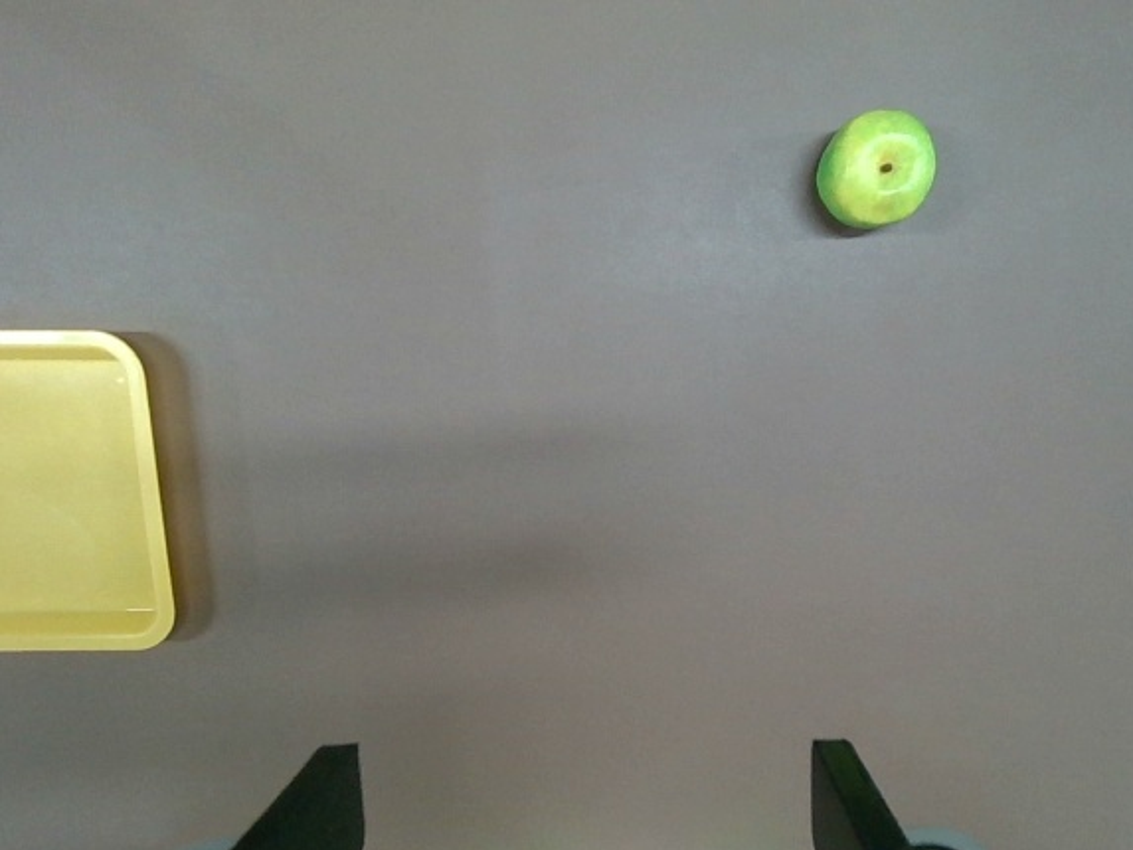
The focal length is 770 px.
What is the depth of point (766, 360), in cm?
61.9
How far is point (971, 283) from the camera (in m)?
0.61
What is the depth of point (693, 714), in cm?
68.3
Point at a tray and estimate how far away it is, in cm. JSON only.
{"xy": [70, 495], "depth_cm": 63.4}
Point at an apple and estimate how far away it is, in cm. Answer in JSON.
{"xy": [878, 167], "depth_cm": 53.1}
